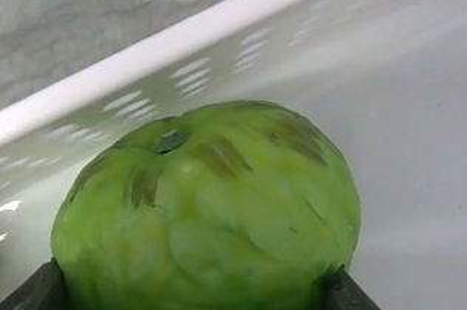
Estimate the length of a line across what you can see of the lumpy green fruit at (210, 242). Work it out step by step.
Physical size: about 5.6 cm
Endpoints: (72, 184), (323, 289)
Size in the image = sqrt((323 - 72)^2 + (289 - 184)^2) = 272 px
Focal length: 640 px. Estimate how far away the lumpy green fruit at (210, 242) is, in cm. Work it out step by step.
Depth = focal length * physical size / size in the image = 640 * 5.6 / 272 = 13.2 cm
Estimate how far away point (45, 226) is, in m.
0.20
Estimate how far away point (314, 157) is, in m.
0.13
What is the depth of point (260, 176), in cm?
12.6
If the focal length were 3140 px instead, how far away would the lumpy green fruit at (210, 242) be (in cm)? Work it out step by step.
Depth = focal length * physical size / size in the image = 3140 * 5.6 / 272 = 64.6 cm
